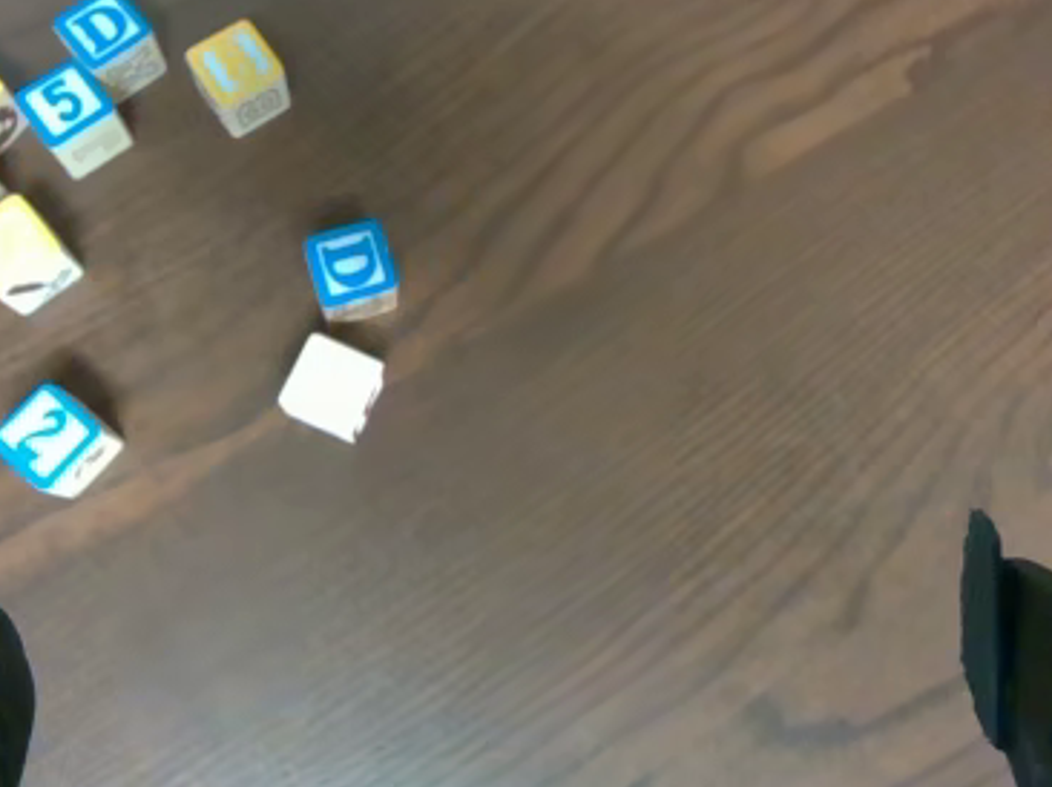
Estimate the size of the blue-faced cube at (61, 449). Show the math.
Real size ≈ 4.0 cm
Opposite edges: (15, 407), (94, 479)
Size in the image = √((94 − 15)² + (479 − 407)²) = 107 px
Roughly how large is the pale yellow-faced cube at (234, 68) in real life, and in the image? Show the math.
Real size ≈ 4.0 cm
Opposite edges: (216, 36), (265, 121)
Size in the image = √((265 − 216)² + (121 − 36)²) = 98 px
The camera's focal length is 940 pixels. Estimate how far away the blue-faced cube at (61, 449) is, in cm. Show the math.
Depth = focal length × real size ÷ size in the image = 940 × 4.0 ÷ 107 = 35.1 cm
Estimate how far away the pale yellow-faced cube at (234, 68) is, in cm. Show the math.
Depth = focal length × real size ÷ size in the image = 940 × 4.0 ÷ 98 = 38.4 cm
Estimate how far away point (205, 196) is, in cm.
40.8
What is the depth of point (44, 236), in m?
0.36
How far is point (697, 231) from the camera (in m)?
0.42
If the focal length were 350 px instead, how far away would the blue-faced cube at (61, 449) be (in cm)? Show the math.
Depth = focal length × real size ÷ size in the image = 350 × 4.0 ÷ 107 = 13.1 cm
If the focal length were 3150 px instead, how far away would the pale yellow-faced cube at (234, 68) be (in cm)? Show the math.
Depth = focal length × real size ÷ size in the image = 3150 × 4.0 ÷ 98 = 128.6 cm
